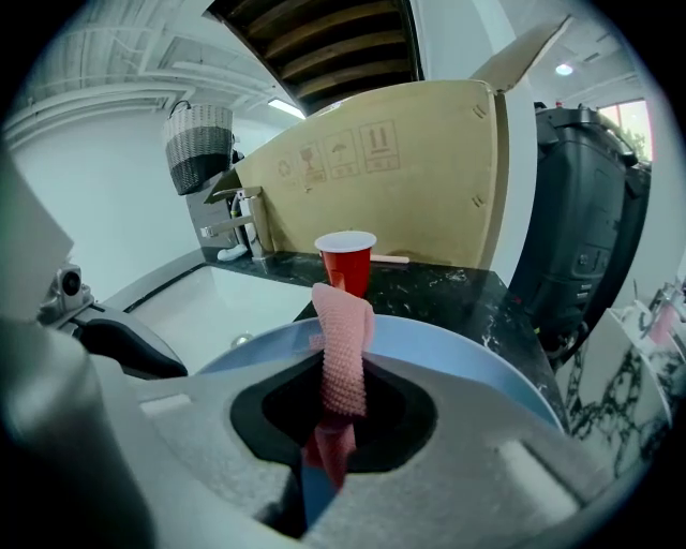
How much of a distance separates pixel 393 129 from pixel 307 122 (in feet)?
0.458

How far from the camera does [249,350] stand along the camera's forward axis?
0.122 metres

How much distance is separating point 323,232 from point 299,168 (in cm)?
13.1

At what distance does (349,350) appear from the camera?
0.259ft

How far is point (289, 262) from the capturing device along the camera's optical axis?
353mm

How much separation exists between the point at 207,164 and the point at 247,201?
64.4cm

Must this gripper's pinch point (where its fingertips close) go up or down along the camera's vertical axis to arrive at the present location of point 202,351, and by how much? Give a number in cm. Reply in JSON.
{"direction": "down", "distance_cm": 11.6}

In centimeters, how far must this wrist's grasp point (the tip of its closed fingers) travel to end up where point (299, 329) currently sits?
4.2

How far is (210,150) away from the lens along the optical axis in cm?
55.2

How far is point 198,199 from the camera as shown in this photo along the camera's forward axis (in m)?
0.669

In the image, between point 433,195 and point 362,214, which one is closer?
point 433,195

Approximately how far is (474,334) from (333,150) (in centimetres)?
31.4

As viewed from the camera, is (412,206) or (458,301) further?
(412,206)

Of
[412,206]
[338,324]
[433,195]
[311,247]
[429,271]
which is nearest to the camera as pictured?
[338,324]

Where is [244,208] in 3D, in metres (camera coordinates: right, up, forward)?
(-0.218, 0.139, 0.320)

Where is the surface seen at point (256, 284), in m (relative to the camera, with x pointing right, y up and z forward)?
(-0.177, -0.029, 0.313)

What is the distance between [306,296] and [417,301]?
16.3 centimetres

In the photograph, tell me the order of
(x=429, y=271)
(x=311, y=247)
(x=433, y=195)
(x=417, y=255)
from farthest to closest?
(x=311, y=247) → (x=417, y=255) → (x=429, y=271) → (x=433, y=195)

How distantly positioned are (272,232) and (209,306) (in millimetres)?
250

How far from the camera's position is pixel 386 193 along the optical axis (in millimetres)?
238

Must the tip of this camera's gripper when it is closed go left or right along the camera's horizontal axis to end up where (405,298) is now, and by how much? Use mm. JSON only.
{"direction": "right", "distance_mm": 92}

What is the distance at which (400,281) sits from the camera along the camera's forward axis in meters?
0.245

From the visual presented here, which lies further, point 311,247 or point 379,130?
point 311,247

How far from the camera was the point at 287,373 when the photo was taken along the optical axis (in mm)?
72

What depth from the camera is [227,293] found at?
0.345m

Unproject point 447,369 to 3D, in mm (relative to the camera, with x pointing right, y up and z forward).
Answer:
(79, -74, 98)

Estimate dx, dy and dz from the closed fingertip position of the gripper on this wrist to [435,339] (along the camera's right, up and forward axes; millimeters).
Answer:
(79, 0, 3)
